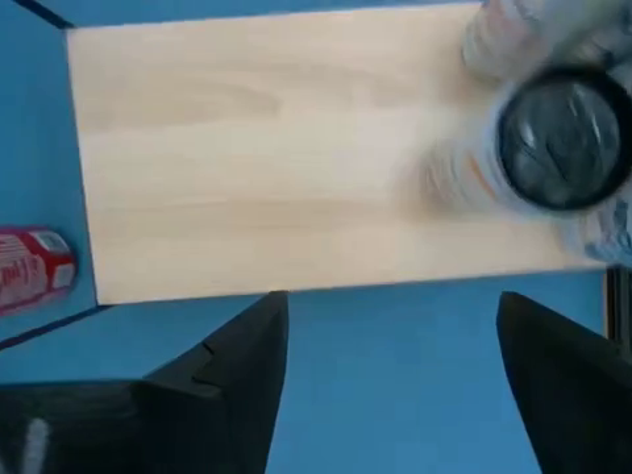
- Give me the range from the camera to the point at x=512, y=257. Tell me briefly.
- Estimated at 289 millimeters.
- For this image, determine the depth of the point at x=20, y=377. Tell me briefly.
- That's 379 millimeters.
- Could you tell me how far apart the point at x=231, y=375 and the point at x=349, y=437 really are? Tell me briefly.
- My estimate is 329 millimeters.
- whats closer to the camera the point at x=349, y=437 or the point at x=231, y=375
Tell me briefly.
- The point at x=231, y=375 is nearer.
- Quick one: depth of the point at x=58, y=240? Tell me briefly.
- Roughly 356 millimeters from the viewpoint.
